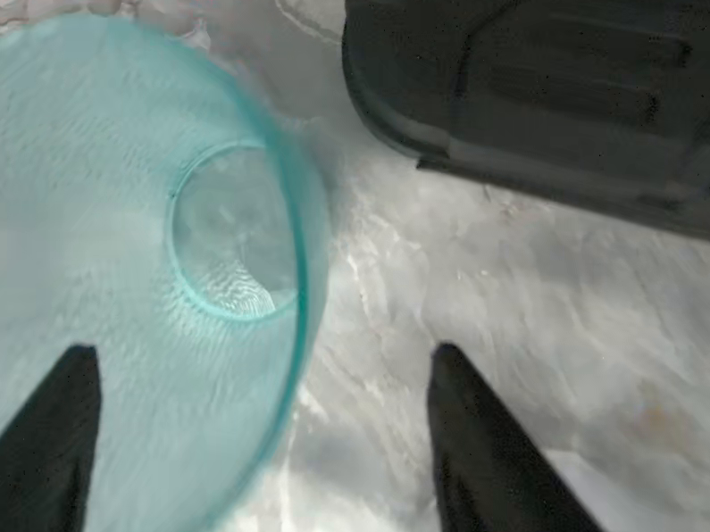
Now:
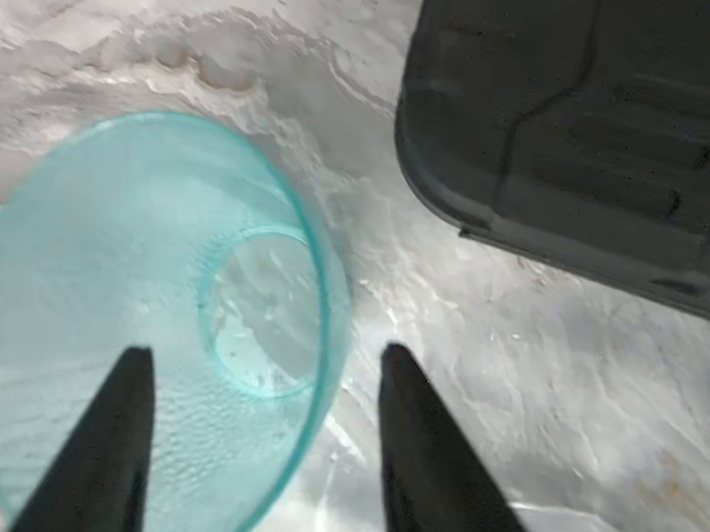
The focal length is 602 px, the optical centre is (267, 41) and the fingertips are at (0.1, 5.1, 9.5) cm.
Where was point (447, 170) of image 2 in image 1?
[399, 94]
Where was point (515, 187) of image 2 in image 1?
[474, 107]
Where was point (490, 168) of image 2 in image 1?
[445, 87]
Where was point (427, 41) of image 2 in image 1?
out of view
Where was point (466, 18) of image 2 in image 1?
out of view
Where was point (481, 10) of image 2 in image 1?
out of view
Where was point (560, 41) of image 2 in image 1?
out of view
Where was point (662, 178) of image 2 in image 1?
[637, 81]
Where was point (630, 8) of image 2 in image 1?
out of view
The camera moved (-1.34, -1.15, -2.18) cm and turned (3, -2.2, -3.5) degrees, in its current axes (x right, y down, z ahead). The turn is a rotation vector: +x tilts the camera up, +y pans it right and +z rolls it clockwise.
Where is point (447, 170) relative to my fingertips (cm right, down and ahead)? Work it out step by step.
In image 1: (399, 94)
Lens distortion: small, but non-square pixels can throw off triangulation
Depth ≈ 16.4 cm
Right of the camera ≈ 4.9 cm
Down from the camera ≈ 3.3 cm
From the fingertips = (right, down, depth) - fingertips = (4.9, 3.3, 16.4) - (0.1, 5.1, 9.5) = (4.8, -1.8, 6.9) cm
If I closed now, would that point be between the fingertips? no
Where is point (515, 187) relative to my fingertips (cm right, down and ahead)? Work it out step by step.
In image 1: (474, 107)
Lens distortion: small, but non-square pixels can throw off triangulation
Depth ≈ 15.5 cm
Right of the camera ≈ 6.4 cm
Down from the camera ≈ 3.5 cm
From the fingertips = (right, down, depth) - fingertips = (6.4, 3.5, 15.5) - (0.1, 5.1, 9.5) = (6.3, -1.6, 6.0) cm
If I closed now, would that point be between the fingertips? no
